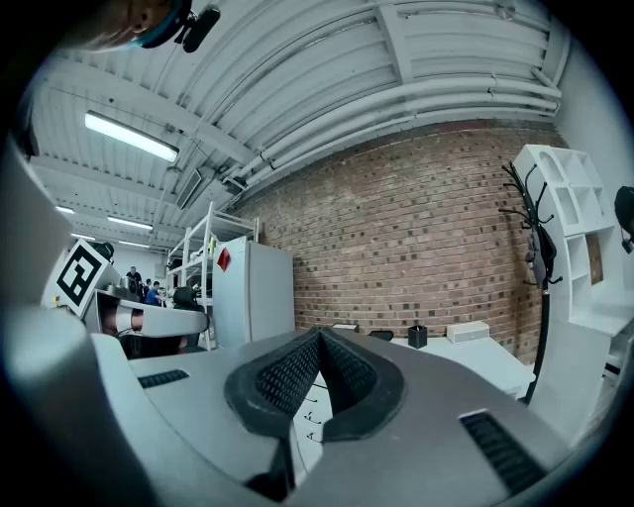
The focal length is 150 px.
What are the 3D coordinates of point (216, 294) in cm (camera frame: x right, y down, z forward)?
(-86.1, 33.2, 107.3)

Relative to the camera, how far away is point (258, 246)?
1.060 metres

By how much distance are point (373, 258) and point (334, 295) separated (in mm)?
447

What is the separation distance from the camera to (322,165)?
58.79 inches

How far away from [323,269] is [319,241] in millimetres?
270

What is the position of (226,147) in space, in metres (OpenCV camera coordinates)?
(-1.079, -1.236, 1.329)

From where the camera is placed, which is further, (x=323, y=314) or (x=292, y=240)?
(x=292, y=240)

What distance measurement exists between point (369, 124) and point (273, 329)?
1977 millimetres

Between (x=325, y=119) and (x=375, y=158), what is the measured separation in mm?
572

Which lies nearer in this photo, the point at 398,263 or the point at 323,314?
the point at 398,263

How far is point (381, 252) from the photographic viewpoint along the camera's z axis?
109.7 centimetres

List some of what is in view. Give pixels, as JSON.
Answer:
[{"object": "desk", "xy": [485, 358]}]

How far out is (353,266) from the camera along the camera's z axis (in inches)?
46.90

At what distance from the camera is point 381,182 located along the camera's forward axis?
1.158 meters

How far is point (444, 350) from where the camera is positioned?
2.007 ft

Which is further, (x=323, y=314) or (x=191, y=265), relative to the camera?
(x=191, y=265)

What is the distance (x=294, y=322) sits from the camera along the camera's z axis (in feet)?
4.568

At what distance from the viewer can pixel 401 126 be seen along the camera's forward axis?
108.5 centimetres
